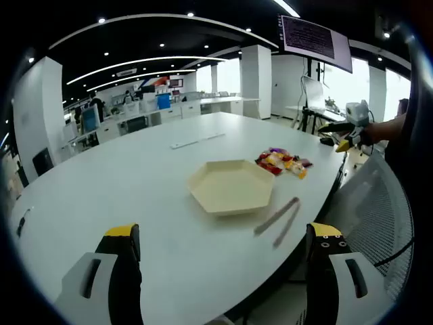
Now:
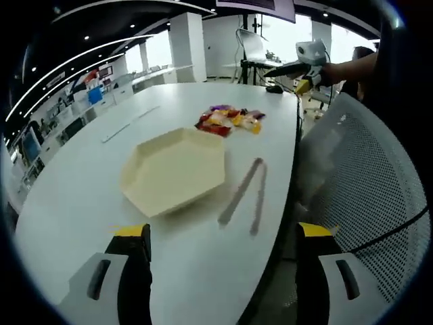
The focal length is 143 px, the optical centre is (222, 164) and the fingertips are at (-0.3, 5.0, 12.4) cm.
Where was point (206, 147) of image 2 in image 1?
[259, 179]
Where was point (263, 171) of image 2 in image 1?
[296, 207]
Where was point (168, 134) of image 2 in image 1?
[232, 161]
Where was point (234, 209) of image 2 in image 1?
[267, 227]
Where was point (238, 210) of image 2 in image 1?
[270, 228]
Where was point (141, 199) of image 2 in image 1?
[201, 200]
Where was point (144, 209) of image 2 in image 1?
[205, 206]
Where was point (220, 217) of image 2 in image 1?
[256, 229]
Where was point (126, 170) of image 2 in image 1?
[194, 177]
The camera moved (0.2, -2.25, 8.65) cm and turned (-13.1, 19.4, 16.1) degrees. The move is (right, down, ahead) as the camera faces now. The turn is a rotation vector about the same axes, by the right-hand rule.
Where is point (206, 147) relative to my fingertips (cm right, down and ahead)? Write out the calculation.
Match in image 1: (259, 179)
Lens distortion: small
Without the rotation = (259, 179) rotated by (13.1, -19.4, -16.1) degrees = (208, 142)
Disparity in y = 142 - 147 = -5 px, too small to triangulate
Depth by eye ~ 30.3 cm
Right of the camera = (x - centre x) * depth / focal length = (206 - 222) * 30.3 / 143 = -3.4 cm
Down from the camera = (y - centre y) * depth / focal length = (147 - 164) * 30.3 / 143 = -3.6 cm
Offset = (right, down, depth) - fingertips = (-3.4, -3.6, 30.3) - (-0.3, 5.0, 12.4) = (-3.1, -8.6, 17.9) cm
If I closed now, would that point be between the fingertips? no
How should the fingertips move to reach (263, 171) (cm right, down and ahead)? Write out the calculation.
Match in image 1: (296, 207)
Lens distortion: too large to triangulate
Depth by eye ~ 25.5 cm
Right of the camera ~ 7.6 cm
Down from the camera ~ 1.3 cm
Offset = (right, down, depth) - fingertips = (7.6, 1.3, 25.5) - (-0.3, 5.0, 12.4) = (7.9, -3.7, 13.1) cm
If I closed now, would that point be between the fingertips? no
